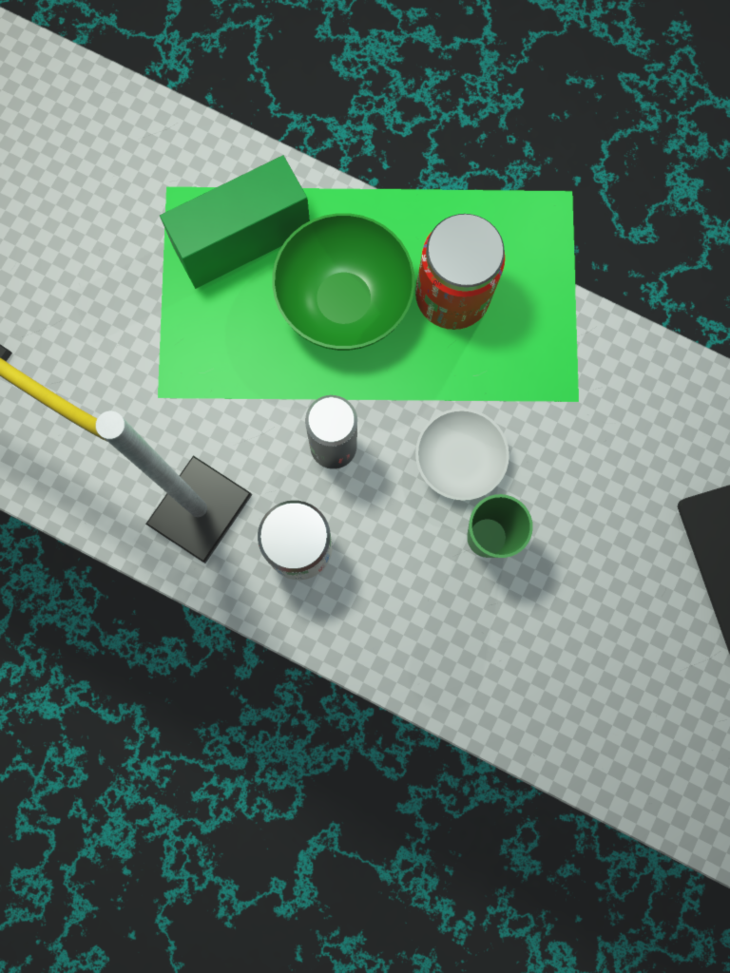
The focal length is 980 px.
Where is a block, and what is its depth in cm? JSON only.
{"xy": [237, 220], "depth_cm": 106.8}
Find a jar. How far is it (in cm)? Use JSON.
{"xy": [459, 271], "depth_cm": 101.8}
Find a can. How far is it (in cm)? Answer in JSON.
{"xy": [296, 540], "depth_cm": 99.2}
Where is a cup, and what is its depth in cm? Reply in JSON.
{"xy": [499, 526], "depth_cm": 110.4}
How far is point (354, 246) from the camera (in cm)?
114.1
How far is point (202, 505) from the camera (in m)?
1.060
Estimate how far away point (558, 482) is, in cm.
111.8
